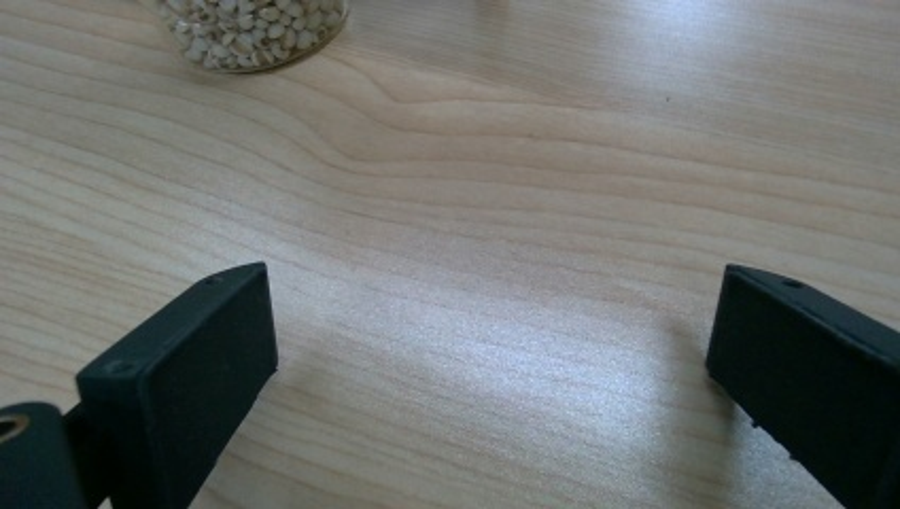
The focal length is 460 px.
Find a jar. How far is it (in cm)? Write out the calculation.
Position in the image: (238, 37)
Edge pixels: (172, 36), (334, 36)
Size in the image = 334 - 172 = 162 px
Physical size ≈ 4.9 cm
Distance = focal length × physical size / size in the image = 460 × 4.9 / 162 = 13.9 cm
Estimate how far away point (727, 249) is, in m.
0.112
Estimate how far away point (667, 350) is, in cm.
10.1
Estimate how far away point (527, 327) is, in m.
0.105
